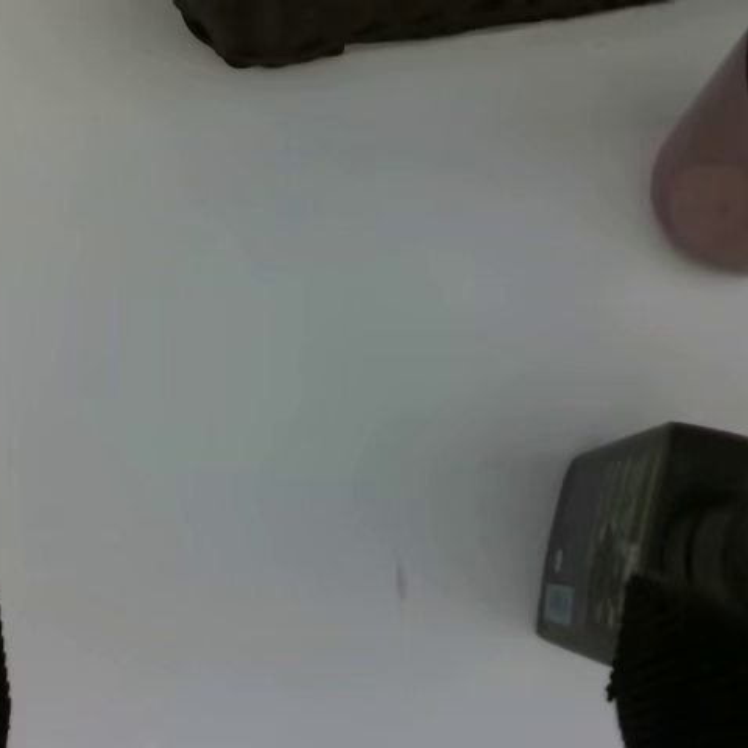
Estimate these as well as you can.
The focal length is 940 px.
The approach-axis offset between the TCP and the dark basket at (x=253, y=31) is 0.24 meters.
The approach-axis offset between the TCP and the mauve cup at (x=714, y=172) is 0.18 meters.
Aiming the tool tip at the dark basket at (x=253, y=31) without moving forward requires 0.01 meters left and 0.06 meters up.
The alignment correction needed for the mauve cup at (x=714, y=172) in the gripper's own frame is 0.13 meters right and 0.02 meters up.
